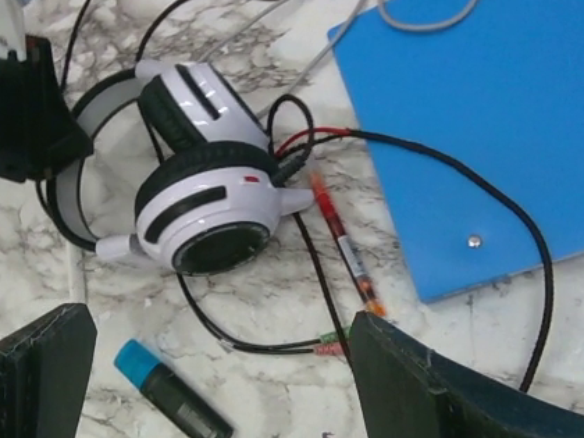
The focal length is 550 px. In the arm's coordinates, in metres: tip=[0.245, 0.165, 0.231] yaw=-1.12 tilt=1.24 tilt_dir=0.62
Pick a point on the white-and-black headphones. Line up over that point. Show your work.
White-and-black headphones: at (209, 207)
Where the gripper would land: (382, 389)
Error right in the picture ≈ -0.073 m
Error up in the picture ≈ 0.101 m
Picture right, in the arm's axes = (cos(yaw), sin(yaw)) = (cos(-1.12), sin(-1.12)) = (0.436, -0.900)
Picture up, in the arm's axes = (-sin(yaw), cos(yaw)) = (0.900, 0.436)
Move = error right · picture right + error up · picture up = -0.073 · (0.436, -0.900) + 0.101 · (0.900, 0.436) = (0.059, 0.110) m
Target = tip + move = (0.245, 0.165) + (0.059, 0.110) = (0.304, 0.275) m
Length of the move = √(0.059² + 0.110²) = 0.125 m
Already lined up (within 0.02 m)? 0.125 ≥ 0.02, so no
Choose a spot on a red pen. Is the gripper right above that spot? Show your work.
Red pen: at (360, 277)
Where the gripper would land: (382, 389)
Error right in the picture ≈ -0.005 m
Error up in the picture ≈ 0.070 m
Picture right, in the arm's axes = (cos(yaw), sin(yaw)) = (cos(-1.12), sin(-1.12)) = (0.436, -0.900)
Picture up, in the arm's axes = (-sin(yaw), cos(yaw)) = (0.900, 0.436)
Move = error right · picture right + error up · picture up = -0.005 · (0.436, -0.900) + 0.070 · (0.900, 0.436) = (0.061, 0.035) m
Target = tip + move = (0.245, 0.165) + (0.061, 0.035) = (0.306, 0.200) m
Length of the move = √(0.061² + 0.035²) = 0.070 m
Lined up (within 0.02 m)? 0.070 ≥ 0.02, so no
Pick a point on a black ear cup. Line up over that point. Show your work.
Black ear cup: at (209, 157)
Where the gripper would land: (382, 389)
Error right in the picture ≈ -0.069 m
Error up in the picture ≈ 0.130 m
Picture right, in the arm's axes = (cos(yaw), sin(yaw)) = (cos(-1.12), sin(-1.12)) = (0.436, -0.900)
Picture up, in the arm's axes = (-sin(yaw), cos(yaw)) = (0.900, 0.436)
Move = error right · picture right + error up · picture up = -0.069 · (0.436, -0.900) + 0.130 · (0.900, 0.436) = (0.087, 0.119) m
Target = tip + move = (0.245, 0.165) + (0.087, 0.119) = (0.332, 0.284) m
Length of the move = √(0.087² + 0.119²) = 0.147 m
Already lined up (within 0.02 m)? 0.147 ≥ 0.02, so no
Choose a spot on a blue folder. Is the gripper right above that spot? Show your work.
Blue folder: at (537, 92)
Where the gripper would land: (382, 389)
Error right in the picture ≈ 0.114 m
Error up in the picture ≈ 0.168 m
Picture right, in the arm's axes = (cos(yaw), sin(yaw)) = (cos(-1.12), sin(-1.12)) = (0.436, -0.900)
Picture up, in the arm's axes = (-sin(yaw), cos(yaw)) = (0.900, 0.436)
Move = error right · picture right + error up · picture up = 0.114 · (0.436, -0.900) + 0.168 · (0.900, 0.436) = (0.201, -0.029) m
Target = tip + move = (0.245, 0.165) + (0.201, -0.029) = (0.446, 0.136) m
Length of the move = √(0.201² + (-0.029)²) = 0.203 m
Lined up (within 0.02 m)? 0.203 ≥ 0.02, so no
